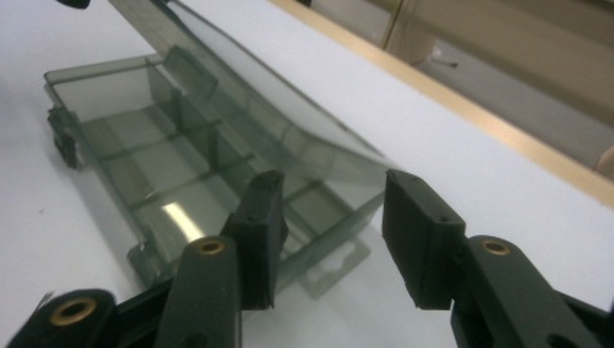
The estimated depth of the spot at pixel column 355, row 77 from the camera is 365 mm.
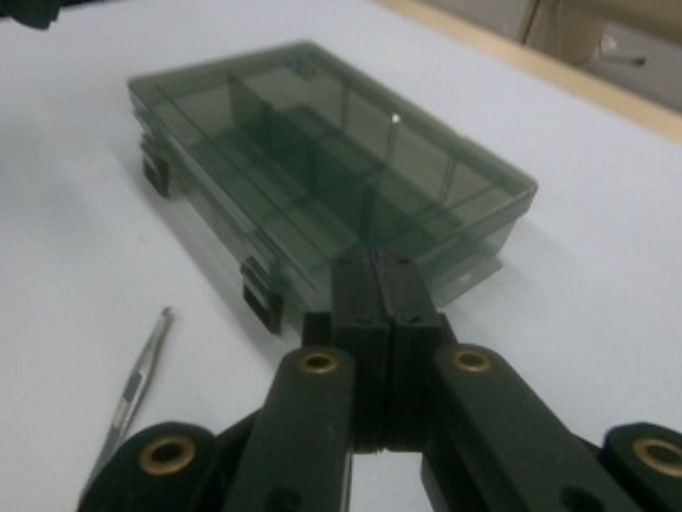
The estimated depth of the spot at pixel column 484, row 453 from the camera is 55 mm.
